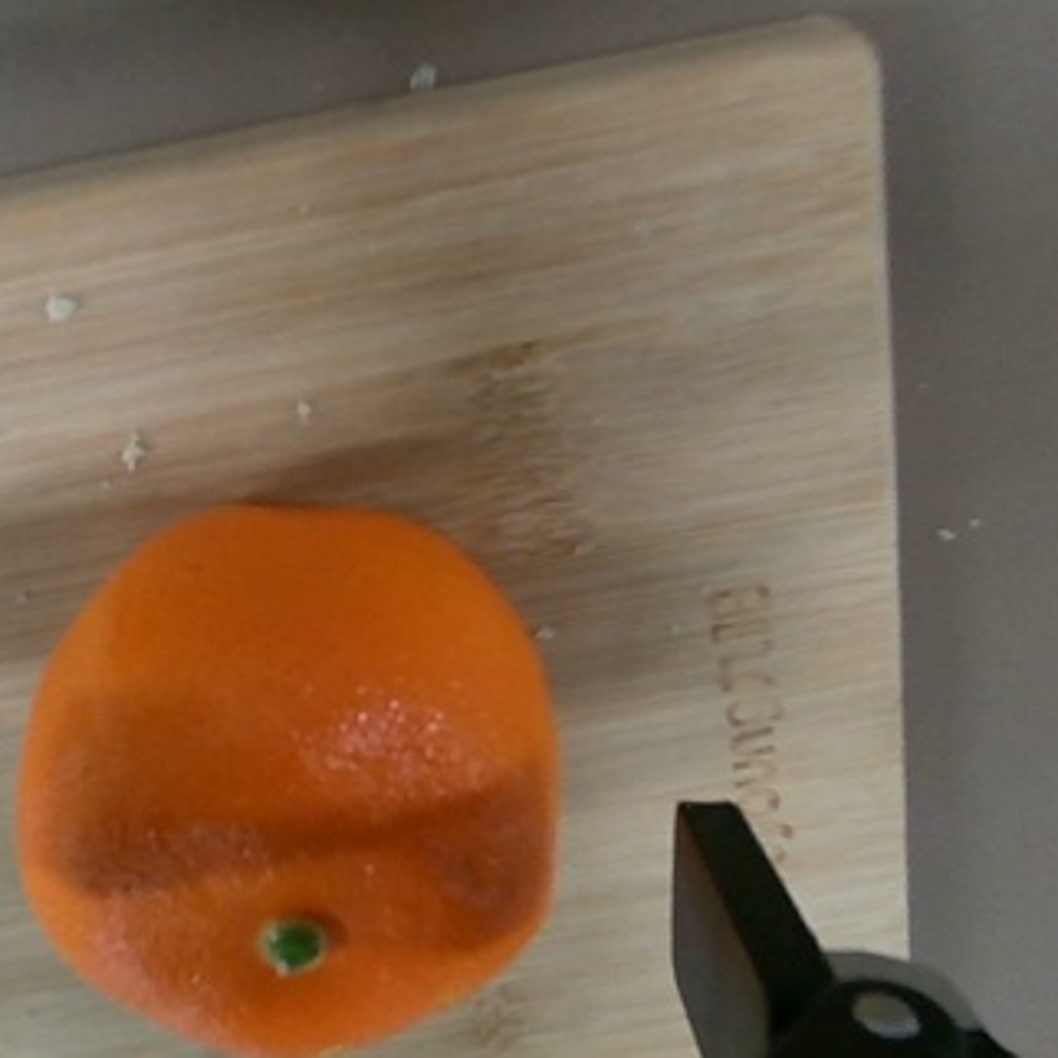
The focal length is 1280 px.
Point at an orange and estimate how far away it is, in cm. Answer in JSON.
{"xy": [287, 809], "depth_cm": 14.7}
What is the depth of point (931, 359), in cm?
20.2
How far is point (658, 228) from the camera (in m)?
0.175
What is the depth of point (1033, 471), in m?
0.212
